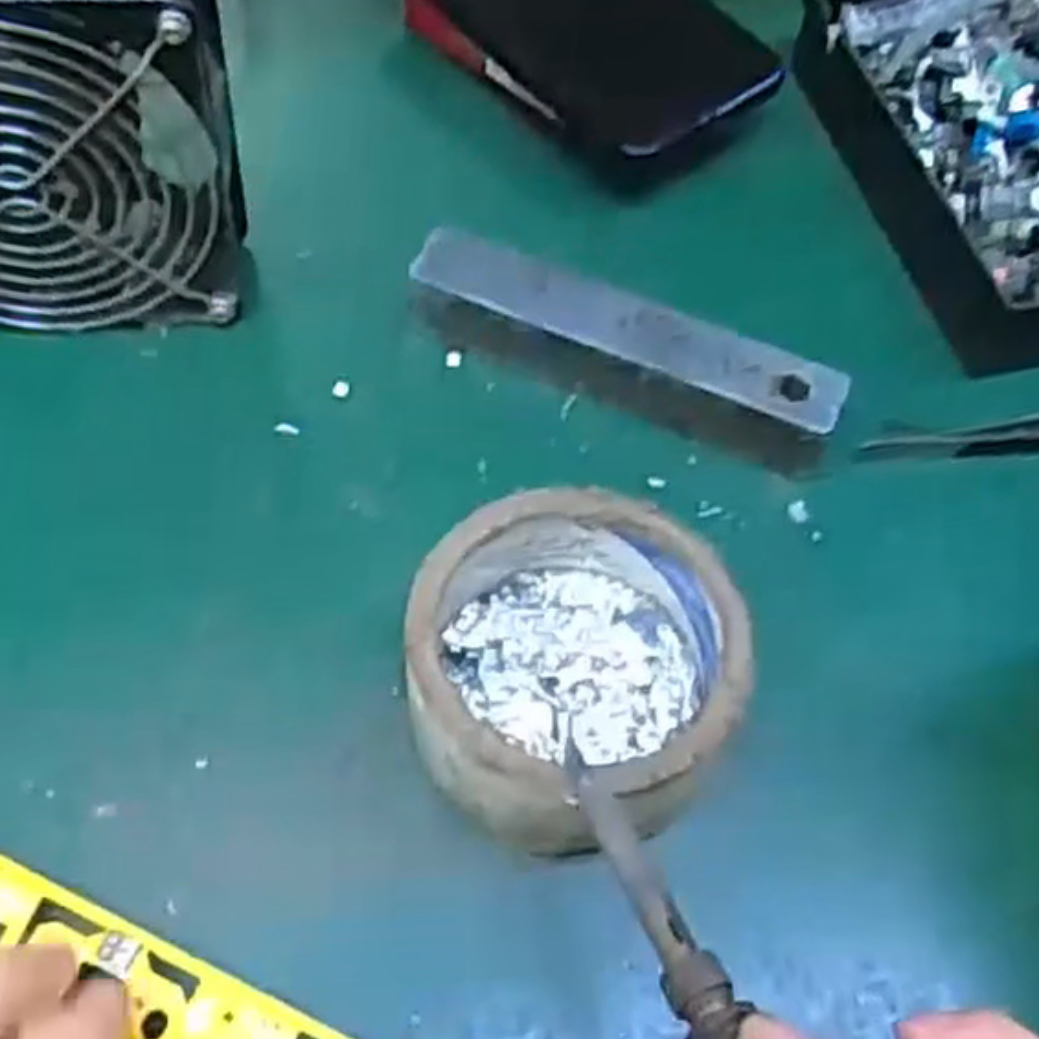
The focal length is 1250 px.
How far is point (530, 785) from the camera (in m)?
0.30
